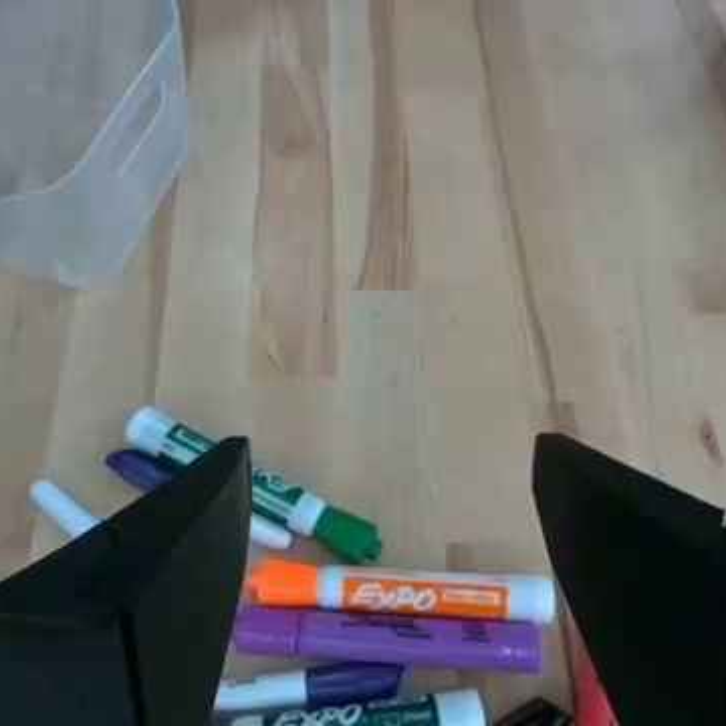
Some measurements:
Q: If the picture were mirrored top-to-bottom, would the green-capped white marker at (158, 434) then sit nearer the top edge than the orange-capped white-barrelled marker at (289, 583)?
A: no
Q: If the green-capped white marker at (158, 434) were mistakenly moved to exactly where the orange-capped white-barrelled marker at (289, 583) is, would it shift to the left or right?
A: right
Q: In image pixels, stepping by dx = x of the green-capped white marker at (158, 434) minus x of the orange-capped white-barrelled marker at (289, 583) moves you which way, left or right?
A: left
